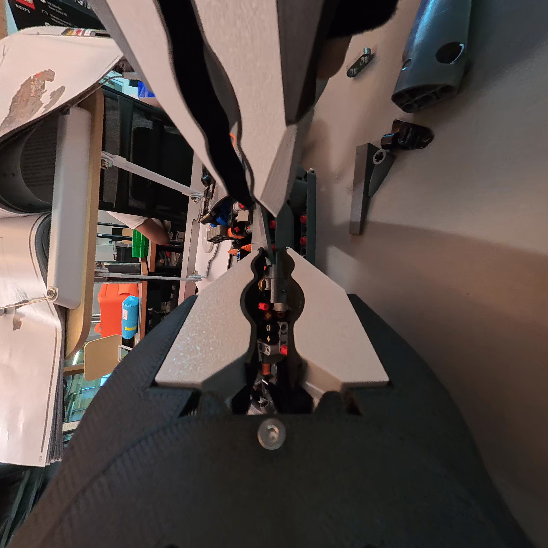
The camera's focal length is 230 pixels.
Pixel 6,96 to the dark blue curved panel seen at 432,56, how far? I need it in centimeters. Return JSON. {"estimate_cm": 45.1}
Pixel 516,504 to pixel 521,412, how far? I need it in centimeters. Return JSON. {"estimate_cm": 3.2}
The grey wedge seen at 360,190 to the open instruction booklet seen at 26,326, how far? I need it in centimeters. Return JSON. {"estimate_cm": 35.0}
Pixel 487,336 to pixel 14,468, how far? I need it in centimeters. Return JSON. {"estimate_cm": 722.4}
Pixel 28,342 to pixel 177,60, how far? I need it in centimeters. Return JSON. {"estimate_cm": 31.7}
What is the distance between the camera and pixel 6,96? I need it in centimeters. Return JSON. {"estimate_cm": 28.0}
